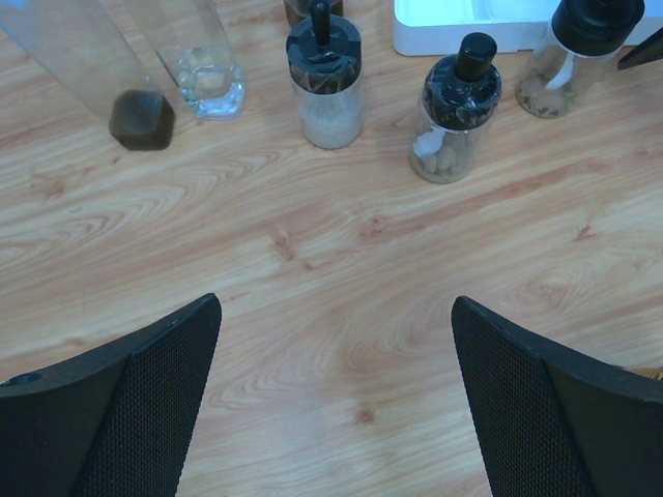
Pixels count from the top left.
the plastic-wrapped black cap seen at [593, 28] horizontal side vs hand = right
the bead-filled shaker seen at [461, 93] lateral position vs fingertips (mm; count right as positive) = 91
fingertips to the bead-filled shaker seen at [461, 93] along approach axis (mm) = 201
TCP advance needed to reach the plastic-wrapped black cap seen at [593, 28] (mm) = 259
